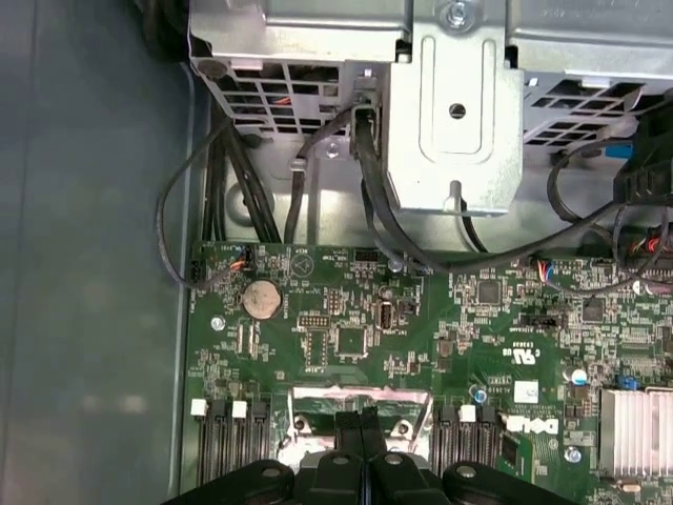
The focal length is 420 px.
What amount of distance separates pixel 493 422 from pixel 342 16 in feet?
0.645

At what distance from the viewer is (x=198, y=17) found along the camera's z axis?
5.90 inches

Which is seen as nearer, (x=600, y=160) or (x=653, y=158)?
(x=653, y=158)

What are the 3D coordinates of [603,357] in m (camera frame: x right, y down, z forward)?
(0.147, 0.055, 0.227)

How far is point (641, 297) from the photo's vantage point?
22.8cm

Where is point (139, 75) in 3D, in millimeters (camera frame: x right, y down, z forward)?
(-77, -72, 164)

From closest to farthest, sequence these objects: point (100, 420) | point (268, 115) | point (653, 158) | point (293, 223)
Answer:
point (100, 420) < point (653, 158) < point (268, 115) < point (293, 223)

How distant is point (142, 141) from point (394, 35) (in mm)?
107

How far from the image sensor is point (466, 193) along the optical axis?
146 millimetres

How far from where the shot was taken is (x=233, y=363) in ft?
0.736

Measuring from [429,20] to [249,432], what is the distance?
0.207 metres

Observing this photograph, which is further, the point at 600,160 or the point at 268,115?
the point at 600,160

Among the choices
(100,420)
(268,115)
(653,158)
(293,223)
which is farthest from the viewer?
(293,223)

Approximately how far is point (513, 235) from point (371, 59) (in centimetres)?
14.2

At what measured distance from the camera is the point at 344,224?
0.792 feet

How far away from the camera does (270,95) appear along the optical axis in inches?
7.27

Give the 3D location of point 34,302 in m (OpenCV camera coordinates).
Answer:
(-0.079, 0.012, 0.109)

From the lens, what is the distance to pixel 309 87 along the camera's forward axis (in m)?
0.176

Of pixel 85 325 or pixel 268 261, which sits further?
pixel 268 261

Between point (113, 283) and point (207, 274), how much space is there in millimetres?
77

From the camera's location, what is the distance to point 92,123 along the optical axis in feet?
0.437

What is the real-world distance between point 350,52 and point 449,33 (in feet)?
0.118

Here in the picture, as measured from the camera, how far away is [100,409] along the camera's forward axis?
0.473 feet
